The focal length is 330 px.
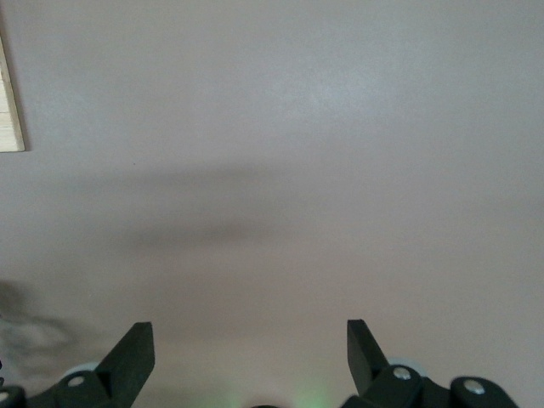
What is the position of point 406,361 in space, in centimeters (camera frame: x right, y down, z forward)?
(26.3, 31.1, 64.8)

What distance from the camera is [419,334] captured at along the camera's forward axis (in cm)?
63.5

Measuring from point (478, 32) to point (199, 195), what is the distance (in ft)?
1.717

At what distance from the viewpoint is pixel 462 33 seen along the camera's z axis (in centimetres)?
51.2

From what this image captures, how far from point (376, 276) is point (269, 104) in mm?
364

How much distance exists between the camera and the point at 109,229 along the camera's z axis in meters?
0.592

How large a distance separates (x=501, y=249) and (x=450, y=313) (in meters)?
0.150

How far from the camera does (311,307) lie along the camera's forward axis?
0.623 m

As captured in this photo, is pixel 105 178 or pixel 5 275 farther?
pixel 5 275

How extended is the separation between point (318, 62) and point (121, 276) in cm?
51.5

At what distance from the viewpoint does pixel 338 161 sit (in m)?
0.561

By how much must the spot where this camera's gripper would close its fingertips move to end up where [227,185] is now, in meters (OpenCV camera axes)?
(-0.070, -0.094, 0.409)

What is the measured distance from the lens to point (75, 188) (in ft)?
1.888

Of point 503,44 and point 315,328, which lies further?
point 315,328

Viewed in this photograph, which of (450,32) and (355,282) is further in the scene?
(355,282)

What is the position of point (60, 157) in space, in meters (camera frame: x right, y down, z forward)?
(-0.369, -0.083, 0.564)

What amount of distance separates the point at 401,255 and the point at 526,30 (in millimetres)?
408

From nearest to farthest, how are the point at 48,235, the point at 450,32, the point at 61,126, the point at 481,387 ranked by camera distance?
the point at 481,387 → the point at 450,32 → the point at 61,126 → the point at 48,235

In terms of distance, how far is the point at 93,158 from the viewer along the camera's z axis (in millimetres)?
564

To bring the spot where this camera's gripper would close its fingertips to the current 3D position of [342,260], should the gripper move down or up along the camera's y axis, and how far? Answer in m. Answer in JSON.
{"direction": "down", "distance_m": 0.041}

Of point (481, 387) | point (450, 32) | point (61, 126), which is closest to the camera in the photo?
point (481, 387)

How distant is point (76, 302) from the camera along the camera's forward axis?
2.051 feet

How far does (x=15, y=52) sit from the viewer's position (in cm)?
52.6

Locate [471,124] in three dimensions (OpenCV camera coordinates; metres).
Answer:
(0.329, -0.135, 0.544)

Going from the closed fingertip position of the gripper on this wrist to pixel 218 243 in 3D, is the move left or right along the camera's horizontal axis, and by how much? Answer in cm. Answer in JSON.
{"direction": "left", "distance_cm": 8.9}

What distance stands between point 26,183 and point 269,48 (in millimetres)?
481

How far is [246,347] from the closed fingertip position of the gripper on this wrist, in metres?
0.529
